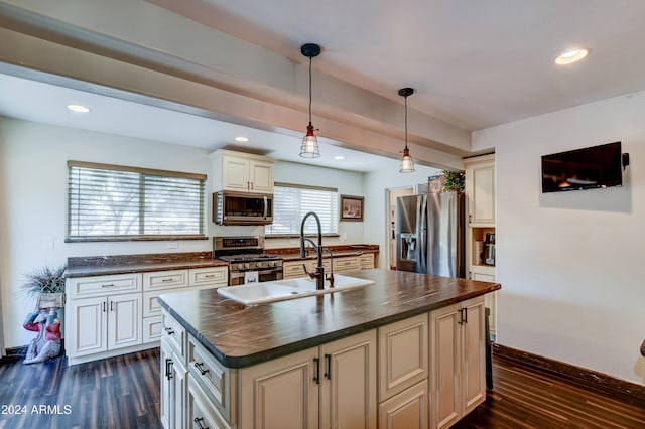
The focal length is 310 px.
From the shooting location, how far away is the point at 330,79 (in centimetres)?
226

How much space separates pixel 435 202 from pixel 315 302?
2.71 m

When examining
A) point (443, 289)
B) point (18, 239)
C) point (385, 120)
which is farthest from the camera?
point (18, 239)

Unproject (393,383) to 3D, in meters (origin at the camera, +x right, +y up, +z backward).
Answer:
(0.37, -0.89, -1.65)

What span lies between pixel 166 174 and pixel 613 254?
4681 millimetres

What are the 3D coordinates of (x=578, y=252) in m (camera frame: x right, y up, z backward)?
(2.32, -0.34, -2.85)

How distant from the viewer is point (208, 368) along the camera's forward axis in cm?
130

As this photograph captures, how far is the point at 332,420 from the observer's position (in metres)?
1.39

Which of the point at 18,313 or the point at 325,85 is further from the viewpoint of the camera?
the point at 18,313

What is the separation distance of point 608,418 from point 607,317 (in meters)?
0.81

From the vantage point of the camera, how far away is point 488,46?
6.15ft

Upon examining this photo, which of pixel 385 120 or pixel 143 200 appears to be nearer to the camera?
pixel 385 120

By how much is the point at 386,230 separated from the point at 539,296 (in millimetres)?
2840

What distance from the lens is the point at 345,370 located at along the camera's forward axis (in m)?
1.45

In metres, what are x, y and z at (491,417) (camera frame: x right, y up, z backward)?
(1.21, -1.45, -2.26)

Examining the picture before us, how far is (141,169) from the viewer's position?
3.81m

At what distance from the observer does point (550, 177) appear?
9.79 ft

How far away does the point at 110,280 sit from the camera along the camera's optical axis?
10.3 ft

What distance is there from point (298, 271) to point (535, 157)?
3120mm

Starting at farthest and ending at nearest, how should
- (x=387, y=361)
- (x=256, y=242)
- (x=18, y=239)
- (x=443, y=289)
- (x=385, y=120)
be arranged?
1. (x=256, y=242)
2. (x=18, y=239)
3. (x=385, y=120)
4. (x=443, y=289)
5. (x=387, y=361)

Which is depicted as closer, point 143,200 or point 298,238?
point 143,200

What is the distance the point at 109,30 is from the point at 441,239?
3.66 meters

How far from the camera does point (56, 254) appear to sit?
336 centimetres
